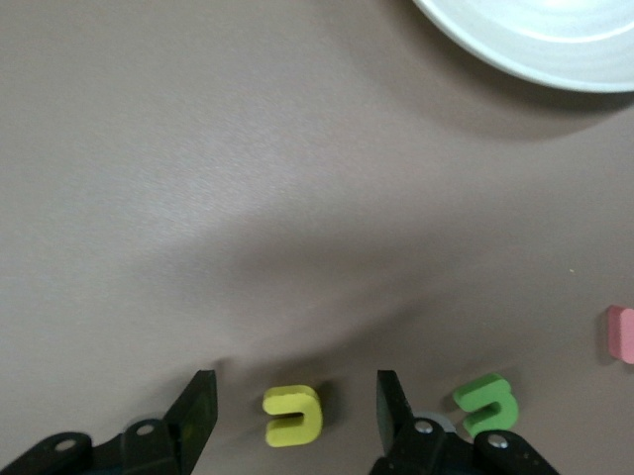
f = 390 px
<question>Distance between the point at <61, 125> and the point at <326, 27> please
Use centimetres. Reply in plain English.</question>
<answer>The distance of the point at <61, 125> from the point at <326, 27> is about 11.9 centimeters.</answer>
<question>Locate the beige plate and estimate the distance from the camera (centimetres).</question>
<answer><535, 34>, 16.2 centimeters</answer>
